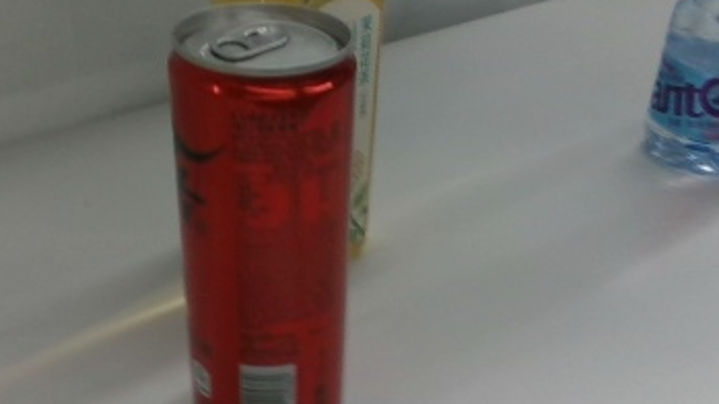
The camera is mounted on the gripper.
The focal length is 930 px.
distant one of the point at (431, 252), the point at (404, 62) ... The point at (404, 62).
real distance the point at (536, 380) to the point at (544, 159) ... 17 centimetres.
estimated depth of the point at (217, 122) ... 25 centimetres.
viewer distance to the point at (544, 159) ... 49 centimetres.
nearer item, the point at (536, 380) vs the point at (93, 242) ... The point at (536, 380).
